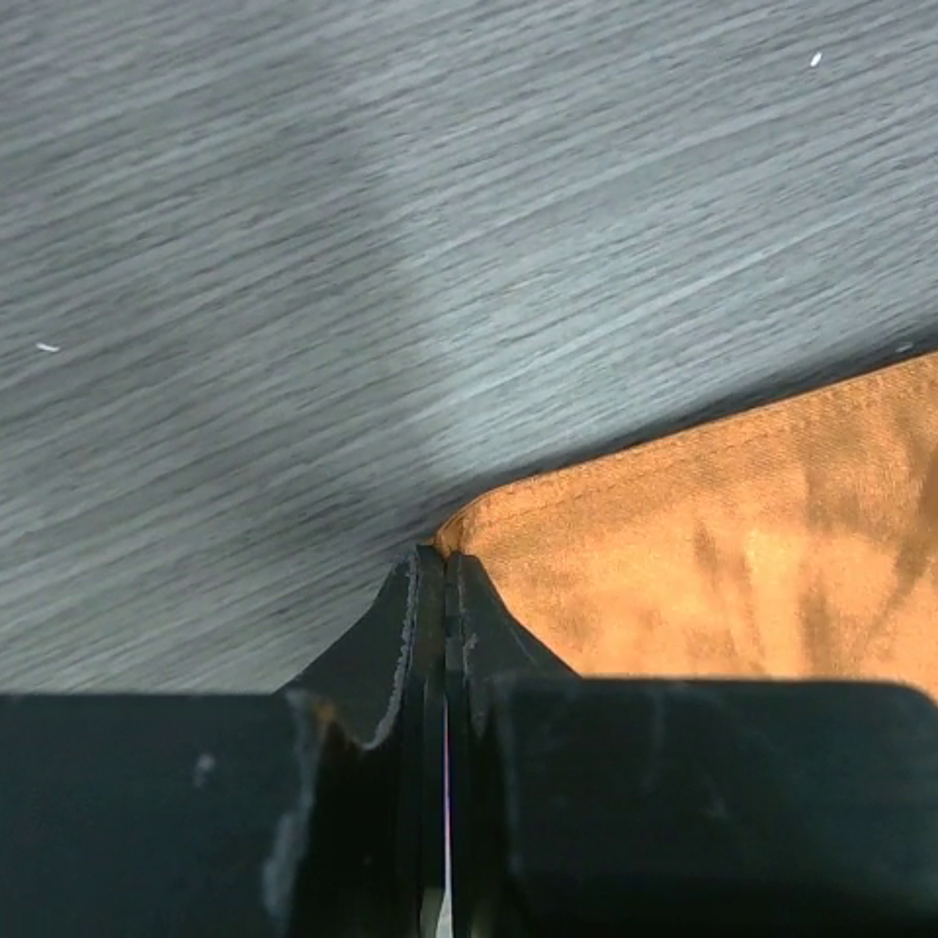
Measured against the claw, the fabric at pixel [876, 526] lies right.
